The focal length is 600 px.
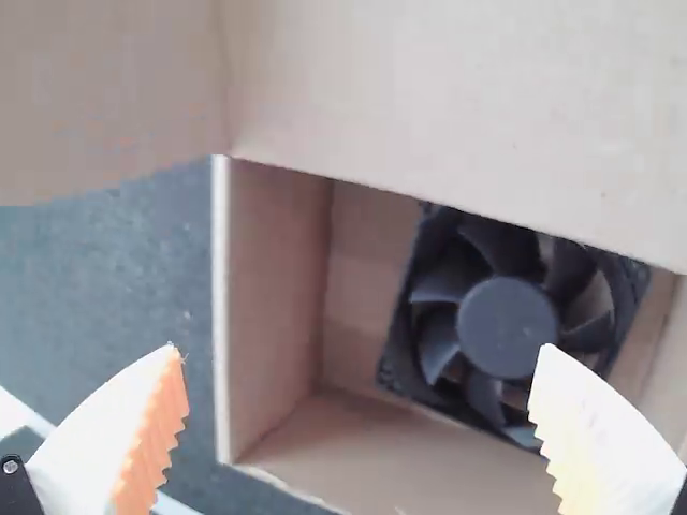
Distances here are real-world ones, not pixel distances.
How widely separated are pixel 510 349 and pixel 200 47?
164 mm

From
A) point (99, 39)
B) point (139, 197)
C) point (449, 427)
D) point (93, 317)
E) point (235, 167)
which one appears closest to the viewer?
point (99, 39)

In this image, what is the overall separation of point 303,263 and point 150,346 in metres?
0.151

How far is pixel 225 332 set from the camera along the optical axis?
0.212m

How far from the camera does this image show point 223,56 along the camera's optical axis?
0.172 m

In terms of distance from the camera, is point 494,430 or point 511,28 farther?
point 494,430

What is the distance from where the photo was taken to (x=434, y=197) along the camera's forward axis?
16.3cm

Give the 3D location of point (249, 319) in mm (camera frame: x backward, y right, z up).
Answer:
(-225, -39, -19)

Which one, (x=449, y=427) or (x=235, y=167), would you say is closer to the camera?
(x=235, y=167)

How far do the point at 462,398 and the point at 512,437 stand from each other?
0.098ft

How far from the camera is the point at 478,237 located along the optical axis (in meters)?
0.230

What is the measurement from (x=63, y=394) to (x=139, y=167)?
33.4cm

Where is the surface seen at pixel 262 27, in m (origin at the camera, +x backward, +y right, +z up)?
(-0.163, -0.027, 0.073)

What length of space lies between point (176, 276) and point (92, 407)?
0.232 meters

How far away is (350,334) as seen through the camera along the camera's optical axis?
0.294 metres

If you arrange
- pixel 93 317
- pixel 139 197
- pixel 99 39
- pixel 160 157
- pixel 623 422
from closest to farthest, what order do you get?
pixel 623 422 → pixel 99 39 → pixel 160 157 → pixel 139 197 → pixel 93 317

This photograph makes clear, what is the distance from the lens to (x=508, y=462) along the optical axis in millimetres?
260

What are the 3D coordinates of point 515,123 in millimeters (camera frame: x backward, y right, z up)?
(-146, 43, 38)

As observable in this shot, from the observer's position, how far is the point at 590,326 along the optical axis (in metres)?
0.231

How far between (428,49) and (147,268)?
0.812 ft

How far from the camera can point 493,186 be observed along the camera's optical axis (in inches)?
6.08

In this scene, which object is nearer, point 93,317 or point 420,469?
point 420,469

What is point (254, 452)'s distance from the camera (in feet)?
0.784
